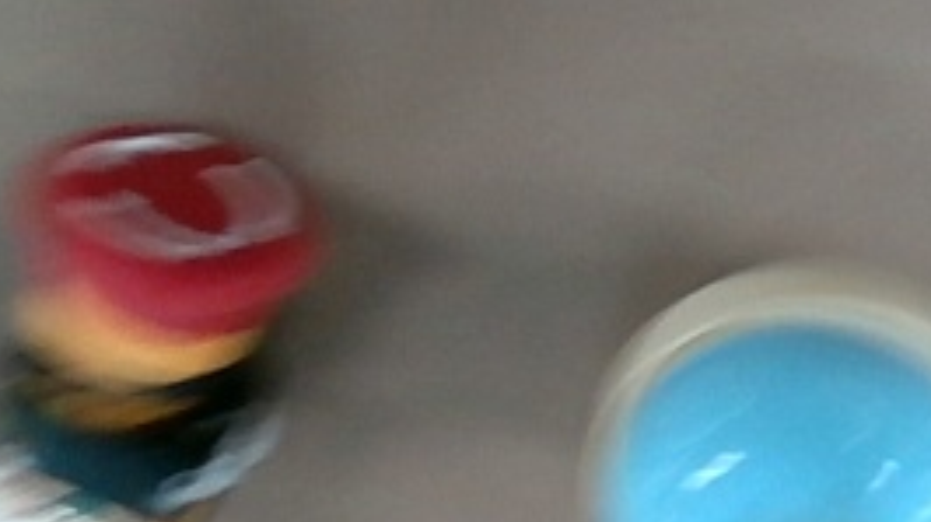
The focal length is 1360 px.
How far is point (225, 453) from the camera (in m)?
0.210
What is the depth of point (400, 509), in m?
0.229
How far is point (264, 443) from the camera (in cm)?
22.5
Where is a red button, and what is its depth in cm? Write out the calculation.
Position in the image: (176, 222)
Endpoints: (22, 229), (316, 229)
Size in the image = 316 - 22 = 294 px
Physical size ≈ 4.0 cm
Distance = focal length × physical size / size in the image = 1360 × 4.0 / 294 = 18.5 cm
